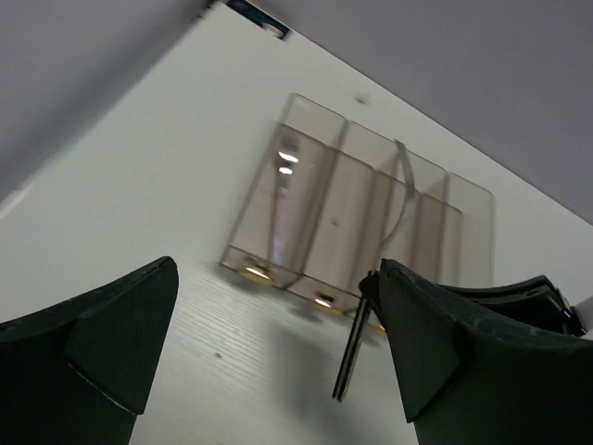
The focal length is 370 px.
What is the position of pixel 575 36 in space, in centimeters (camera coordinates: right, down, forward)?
(35.2, -23.3, 44.4)

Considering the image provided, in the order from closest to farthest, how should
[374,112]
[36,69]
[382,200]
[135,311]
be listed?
[135,311], [36,69], [382,200], [374,112]

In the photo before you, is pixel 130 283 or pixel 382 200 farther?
pixel 382 200

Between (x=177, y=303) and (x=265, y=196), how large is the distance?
165 mm

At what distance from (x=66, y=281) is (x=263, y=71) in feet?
1.245

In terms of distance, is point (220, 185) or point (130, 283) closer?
point (130, 283)

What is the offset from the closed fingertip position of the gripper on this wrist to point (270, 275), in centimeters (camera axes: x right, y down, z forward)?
(-1.5, 3.4, 22.4)

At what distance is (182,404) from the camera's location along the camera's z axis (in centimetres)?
34.2

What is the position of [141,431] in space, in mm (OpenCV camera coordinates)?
(-133, 185, 324)

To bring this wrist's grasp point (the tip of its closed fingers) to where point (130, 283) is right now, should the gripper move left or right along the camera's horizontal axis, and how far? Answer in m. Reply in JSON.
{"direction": "left", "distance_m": 0.043}

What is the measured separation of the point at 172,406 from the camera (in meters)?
0.339

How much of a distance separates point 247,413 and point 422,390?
0.991 feet

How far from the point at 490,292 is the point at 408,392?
0.161 m

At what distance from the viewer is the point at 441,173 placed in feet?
1.618

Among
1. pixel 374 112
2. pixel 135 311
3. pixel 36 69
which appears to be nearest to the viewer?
pixel 135 311

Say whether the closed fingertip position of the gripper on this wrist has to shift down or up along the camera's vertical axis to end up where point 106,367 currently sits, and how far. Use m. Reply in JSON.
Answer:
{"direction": "down", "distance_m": 0.020}

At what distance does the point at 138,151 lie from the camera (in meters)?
0.424

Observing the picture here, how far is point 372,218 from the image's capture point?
1.624 ft

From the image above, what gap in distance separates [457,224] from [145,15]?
20.46 inches

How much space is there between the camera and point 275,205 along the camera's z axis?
45.1 centimetres

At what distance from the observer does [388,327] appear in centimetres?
13.4

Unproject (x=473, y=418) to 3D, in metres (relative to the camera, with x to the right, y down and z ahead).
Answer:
(0.038, 0.040, 0.074)

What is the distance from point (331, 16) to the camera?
1.795 ft

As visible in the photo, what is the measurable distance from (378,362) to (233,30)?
1.661ft

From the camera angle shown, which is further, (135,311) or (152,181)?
(152,181)

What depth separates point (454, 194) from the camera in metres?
0.521

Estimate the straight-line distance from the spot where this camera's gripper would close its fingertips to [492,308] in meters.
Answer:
0.147
